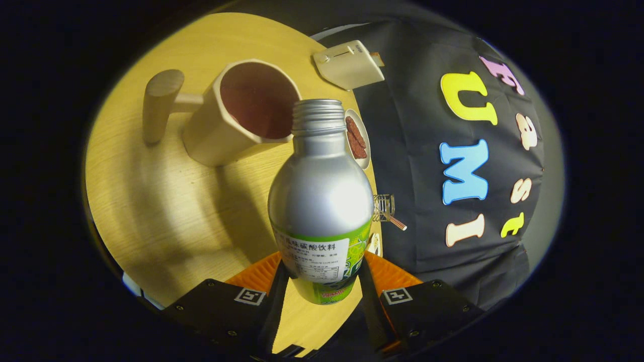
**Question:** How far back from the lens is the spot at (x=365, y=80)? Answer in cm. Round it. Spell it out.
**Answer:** forty-two centimetres

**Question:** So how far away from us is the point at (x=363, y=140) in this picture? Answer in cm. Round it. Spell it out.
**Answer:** fifty-three centimetres

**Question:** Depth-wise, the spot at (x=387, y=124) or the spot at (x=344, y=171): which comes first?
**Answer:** the spot at (x=344, y=171)

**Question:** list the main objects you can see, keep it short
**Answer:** Metal bottle, mug-like container, foam letters, gripper fingers, table, black cloth

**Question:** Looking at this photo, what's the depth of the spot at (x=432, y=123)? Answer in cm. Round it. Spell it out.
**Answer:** fifty-nine centimetres

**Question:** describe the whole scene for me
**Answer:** A fisheye view shows a gripper with black and orange fingers at a silver bottle with a green label. Behind it on a light wood table is a beige, mug-like container with a chunky handle, plus a few smaller items. On the right, colorful letters spelling UMI and Fast sit on black fabric.

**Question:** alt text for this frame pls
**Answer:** Fisheye wrist-camera view of a gripper at a silver and green bottle, with a wooden table and colorful letters on black cloth behind it.

